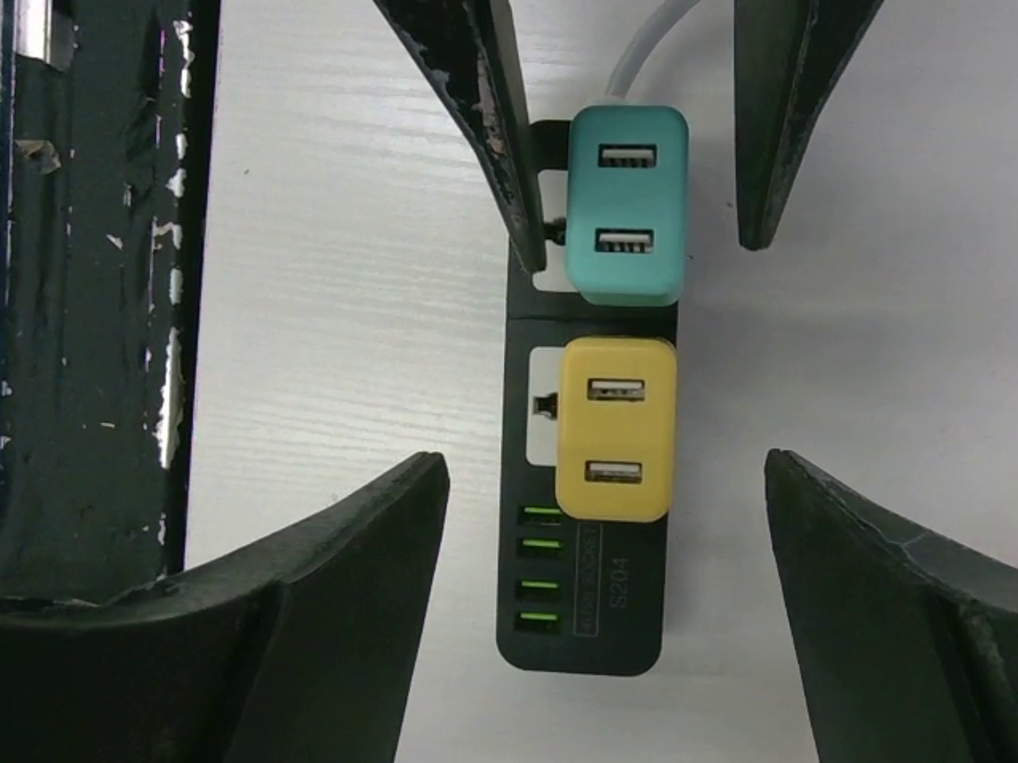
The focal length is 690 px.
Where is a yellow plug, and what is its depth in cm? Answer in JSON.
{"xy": [619, 371], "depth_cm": 14.9}
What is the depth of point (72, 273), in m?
0.231
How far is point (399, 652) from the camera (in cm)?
11.8
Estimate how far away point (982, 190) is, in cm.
21.6
